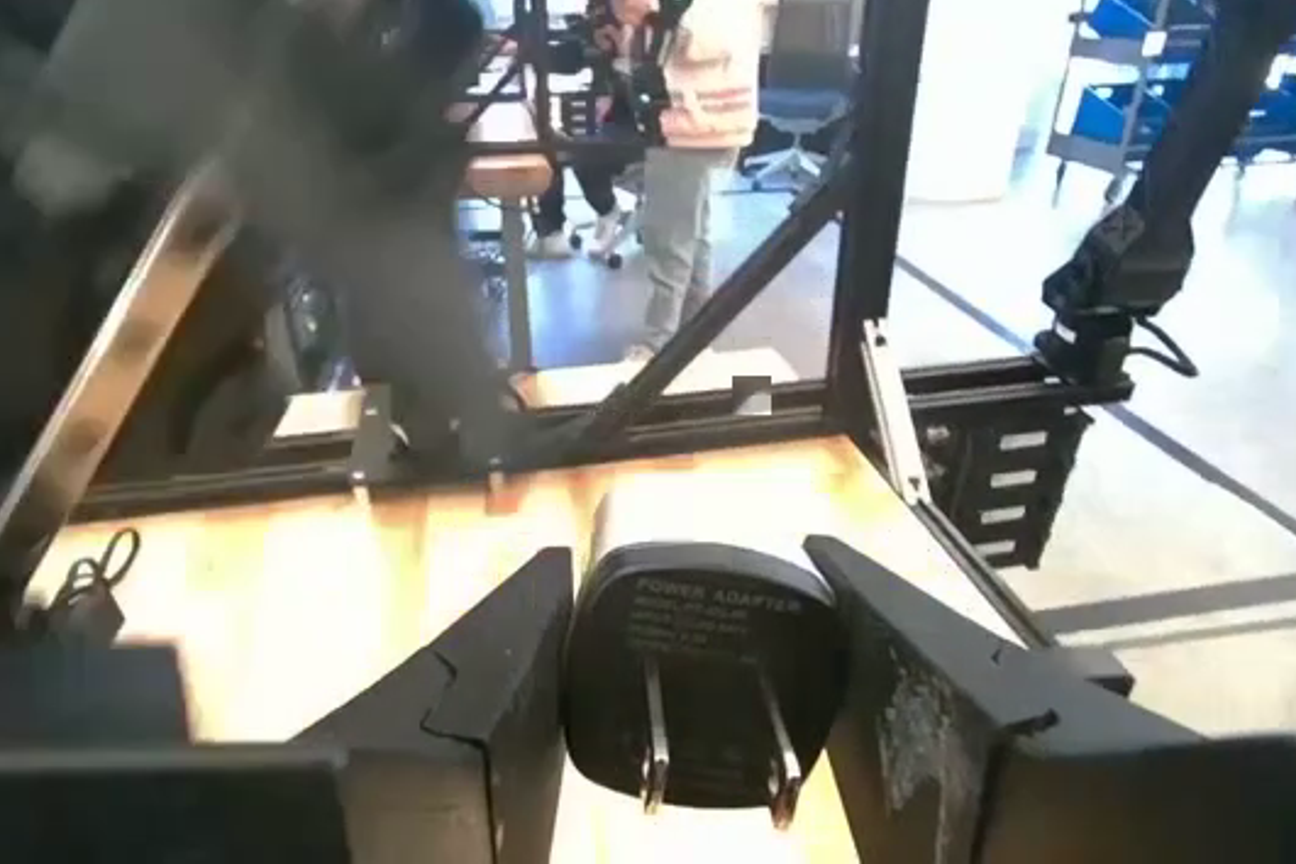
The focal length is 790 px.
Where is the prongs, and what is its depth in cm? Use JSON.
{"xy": [657, 772], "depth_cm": 7.9}
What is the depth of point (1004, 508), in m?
0.761
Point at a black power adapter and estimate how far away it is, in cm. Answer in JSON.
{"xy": [701, 682], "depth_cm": 8.5}
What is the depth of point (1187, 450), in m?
2.269
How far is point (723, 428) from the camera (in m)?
0.686
